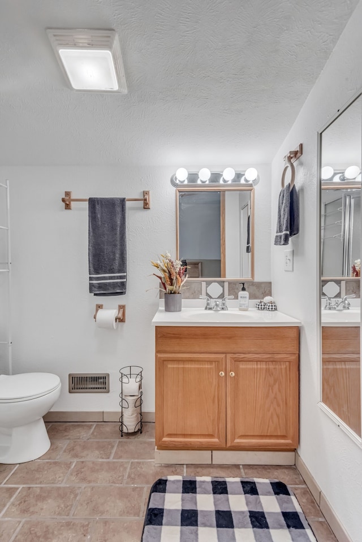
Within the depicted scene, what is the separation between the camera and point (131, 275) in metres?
2.63

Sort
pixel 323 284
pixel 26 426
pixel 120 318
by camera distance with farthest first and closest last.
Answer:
pixel 120 318 > pixel 26 426 > pixel 323 284

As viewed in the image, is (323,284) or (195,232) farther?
(195,232)

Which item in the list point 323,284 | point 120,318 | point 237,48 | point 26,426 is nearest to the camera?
point 237,48

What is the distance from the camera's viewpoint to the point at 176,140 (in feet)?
7.16

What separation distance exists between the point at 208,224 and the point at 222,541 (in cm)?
196

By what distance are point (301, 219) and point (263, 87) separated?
2.41 ft

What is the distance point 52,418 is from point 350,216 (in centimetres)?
259

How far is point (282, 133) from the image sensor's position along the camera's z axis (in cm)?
208

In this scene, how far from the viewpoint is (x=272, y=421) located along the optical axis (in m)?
1.95

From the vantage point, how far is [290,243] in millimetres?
2084

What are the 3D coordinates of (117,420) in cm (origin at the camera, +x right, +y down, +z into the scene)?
(-51, 121, 259)

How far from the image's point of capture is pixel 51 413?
8.58 ft

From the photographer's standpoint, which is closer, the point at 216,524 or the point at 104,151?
the point at 216,524

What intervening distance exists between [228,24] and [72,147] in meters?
1.45

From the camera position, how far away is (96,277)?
2.49 m

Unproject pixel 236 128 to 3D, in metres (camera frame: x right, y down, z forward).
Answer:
(0.35, -0.89, 2.01)

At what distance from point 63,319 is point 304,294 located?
1872 mm

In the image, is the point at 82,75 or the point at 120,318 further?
the point at 120,318

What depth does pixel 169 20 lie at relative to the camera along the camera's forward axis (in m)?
1.17

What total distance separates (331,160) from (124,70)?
3.34 ft

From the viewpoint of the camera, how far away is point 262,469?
196 cm

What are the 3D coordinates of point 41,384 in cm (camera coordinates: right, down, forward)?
(-94, 76, 216)
